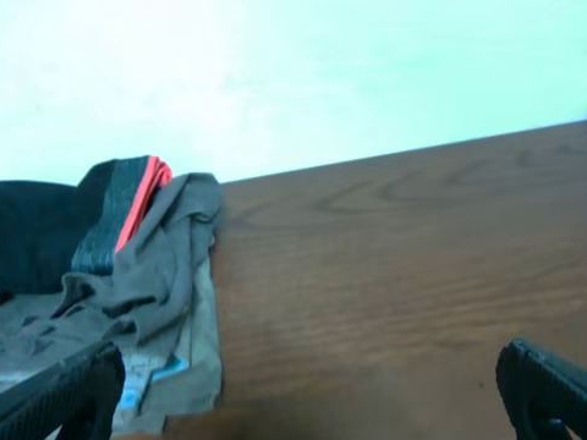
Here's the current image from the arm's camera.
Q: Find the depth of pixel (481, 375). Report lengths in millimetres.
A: About 328mm
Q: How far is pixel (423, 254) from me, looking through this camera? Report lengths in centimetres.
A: About 45.0cm
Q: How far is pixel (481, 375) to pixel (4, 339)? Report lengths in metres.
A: About 0.386m
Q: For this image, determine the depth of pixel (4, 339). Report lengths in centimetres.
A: About 31.6cm
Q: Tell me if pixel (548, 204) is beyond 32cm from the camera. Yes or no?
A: Yes
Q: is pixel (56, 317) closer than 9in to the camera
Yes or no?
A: No
